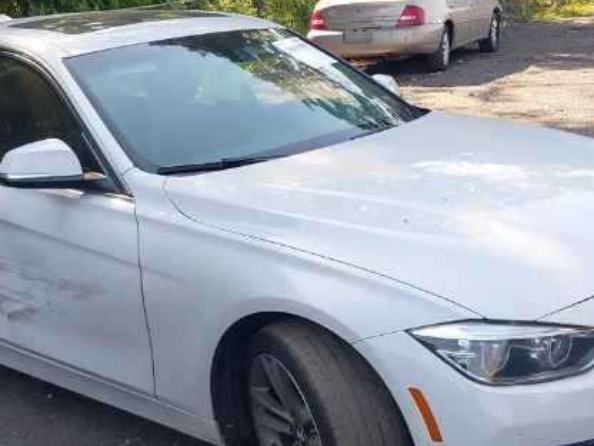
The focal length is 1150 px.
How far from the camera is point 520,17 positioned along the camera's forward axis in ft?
82.6

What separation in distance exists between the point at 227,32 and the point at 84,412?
1.81 meters

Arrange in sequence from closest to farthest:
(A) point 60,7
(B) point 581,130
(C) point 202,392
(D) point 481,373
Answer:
(D) point 481,373, (C) point 202,392, (B) point 581,130, (A) point 60,7

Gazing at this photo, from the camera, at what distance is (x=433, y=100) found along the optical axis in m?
13.2

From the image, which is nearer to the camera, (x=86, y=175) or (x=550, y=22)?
(x=86, y=175)

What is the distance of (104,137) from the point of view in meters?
4.35

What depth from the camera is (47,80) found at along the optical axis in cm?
465

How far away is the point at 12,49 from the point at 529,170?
2237 mm

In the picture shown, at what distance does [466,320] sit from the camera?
3274 mm

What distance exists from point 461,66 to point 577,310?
13.8m

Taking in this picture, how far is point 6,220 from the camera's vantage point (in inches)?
181

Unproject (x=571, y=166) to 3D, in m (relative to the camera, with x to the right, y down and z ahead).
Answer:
(1.02, -0.21, 4.30)

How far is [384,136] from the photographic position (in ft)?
15.4

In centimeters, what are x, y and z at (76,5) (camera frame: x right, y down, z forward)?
(-315, -310, 1653)

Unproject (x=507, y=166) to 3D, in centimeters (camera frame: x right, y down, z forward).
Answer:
(77, -20, 424)

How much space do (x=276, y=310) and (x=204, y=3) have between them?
48.8 ft

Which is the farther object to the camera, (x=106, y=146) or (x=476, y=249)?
(x=106, y=146)

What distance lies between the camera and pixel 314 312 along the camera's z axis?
11.4 ft

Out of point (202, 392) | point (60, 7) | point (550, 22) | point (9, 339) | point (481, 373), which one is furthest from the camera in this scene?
point (550, 22)

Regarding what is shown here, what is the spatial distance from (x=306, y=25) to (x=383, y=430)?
17002mm

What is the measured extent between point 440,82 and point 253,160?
35.9 feet

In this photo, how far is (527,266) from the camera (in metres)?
3.43

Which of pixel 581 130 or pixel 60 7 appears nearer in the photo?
pixel 581 130
